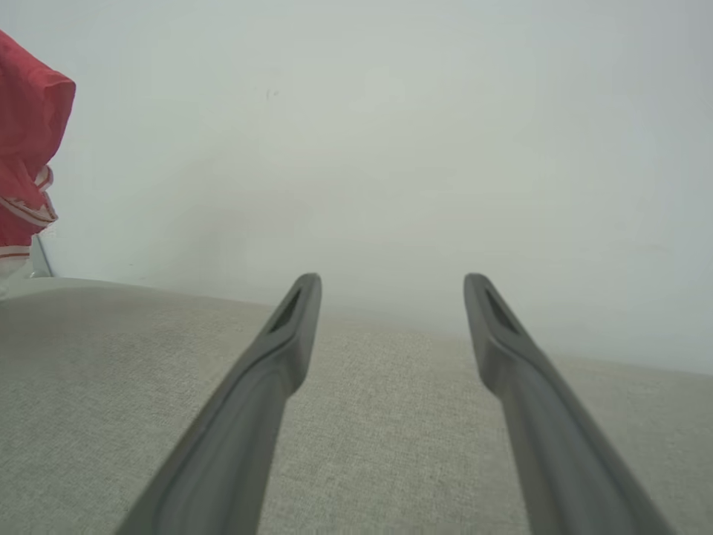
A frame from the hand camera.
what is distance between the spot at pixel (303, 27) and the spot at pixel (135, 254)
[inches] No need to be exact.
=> Roughly 22 inches.
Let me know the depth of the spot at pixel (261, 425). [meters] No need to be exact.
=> I'd say 0.07 meters.
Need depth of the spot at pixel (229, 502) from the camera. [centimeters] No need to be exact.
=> Its depth is about 6 centimeters.
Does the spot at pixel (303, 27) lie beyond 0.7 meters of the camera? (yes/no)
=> No.
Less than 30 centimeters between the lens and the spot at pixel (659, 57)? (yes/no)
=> No.
